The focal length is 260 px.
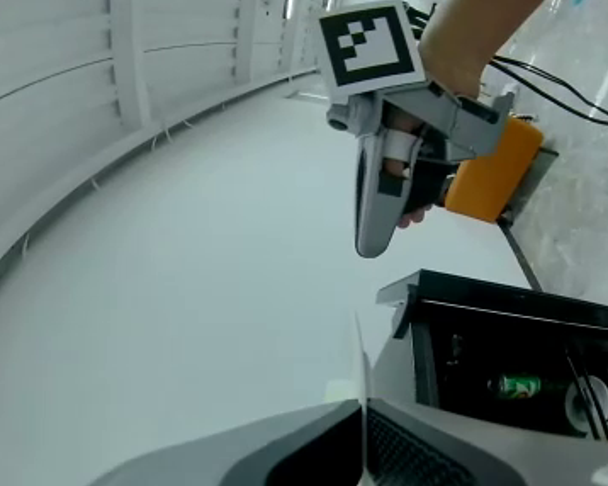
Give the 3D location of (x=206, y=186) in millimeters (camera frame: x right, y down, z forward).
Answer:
(-548, -322, 1436)

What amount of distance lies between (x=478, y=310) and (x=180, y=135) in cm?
236.7

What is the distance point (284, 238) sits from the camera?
1136 mm

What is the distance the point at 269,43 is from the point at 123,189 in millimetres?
3486

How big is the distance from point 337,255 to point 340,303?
9.78 inches

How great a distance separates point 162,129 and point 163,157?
0.34 m

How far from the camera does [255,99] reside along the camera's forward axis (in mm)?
3171

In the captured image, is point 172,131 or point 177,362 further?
point 172,131

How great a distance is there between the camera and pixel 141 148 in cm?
181.9

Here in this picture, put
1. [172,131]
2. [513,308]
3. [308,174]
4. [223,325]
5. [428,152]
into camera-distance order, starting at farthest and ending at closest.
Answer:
[172,131], [308,174], [223,325], [513,308], [428,152]

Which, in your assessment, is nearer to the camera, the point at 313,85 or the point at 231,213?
the point at 231,213

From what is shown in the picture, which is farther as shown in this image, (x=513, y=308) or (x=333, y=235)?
(x=333, y=235)

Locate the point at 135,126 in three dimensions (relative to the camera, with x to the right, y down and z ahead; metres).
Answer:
(-1.205, -0.832, 1.663)

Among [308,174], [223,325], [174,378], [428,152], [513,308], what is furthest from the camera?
[308,174]

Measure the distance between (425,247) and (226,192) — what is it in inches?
42.42

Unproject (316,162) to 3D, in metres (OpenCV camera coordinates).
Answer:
(0.080, -0.570, 1.797)

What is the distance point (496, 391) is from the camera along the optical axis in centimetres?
39.0

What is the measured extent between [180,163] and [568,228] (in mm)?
2311

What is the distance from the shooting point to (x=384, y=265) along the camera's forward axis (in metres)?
1.05

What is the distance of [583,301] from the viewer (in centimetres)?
31.3

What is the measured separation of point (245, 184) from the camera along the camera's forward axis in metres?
1.47

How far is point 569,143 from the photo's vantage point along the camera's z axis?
955mm

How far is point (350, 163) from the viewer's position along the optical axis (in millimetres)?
1830
